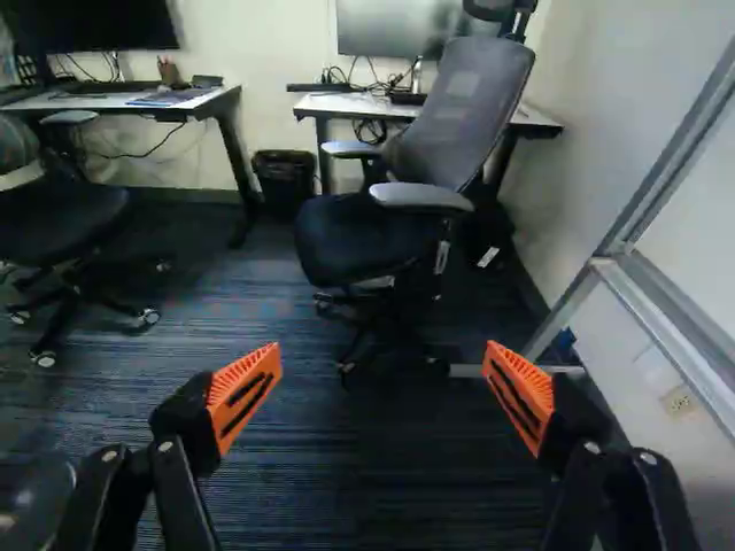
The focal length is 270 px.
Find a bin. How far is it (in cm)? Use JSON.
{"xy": [284, 177], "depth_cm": 166.3}
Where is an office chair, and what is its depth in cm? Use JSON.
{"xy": [430, 149], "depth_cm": 81.3}
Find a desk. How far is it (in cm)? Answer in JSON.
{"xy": [316, 105], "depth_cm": 120.7}
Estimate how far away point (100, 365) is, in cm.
106.5
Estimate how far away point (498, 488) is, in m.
0.845
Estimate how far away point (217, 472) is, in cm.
83.9
